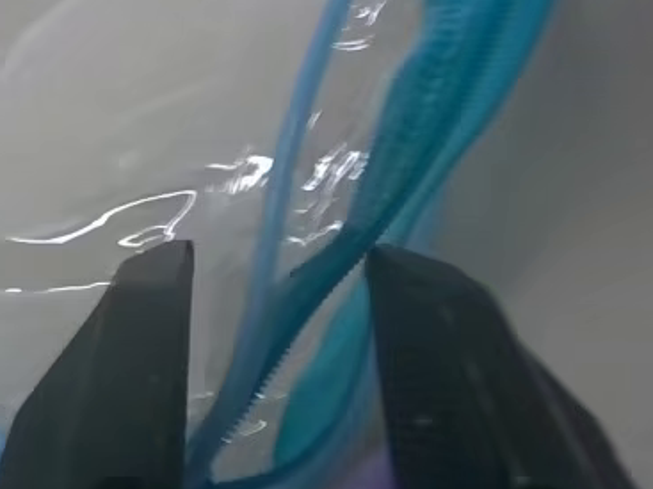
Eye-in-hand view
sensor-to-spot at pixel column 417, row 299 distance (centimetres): 7.8
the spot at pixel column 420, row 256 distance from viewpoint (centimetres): 8.7
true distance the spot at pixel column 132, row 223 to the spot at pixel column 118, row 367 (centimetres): 7.5
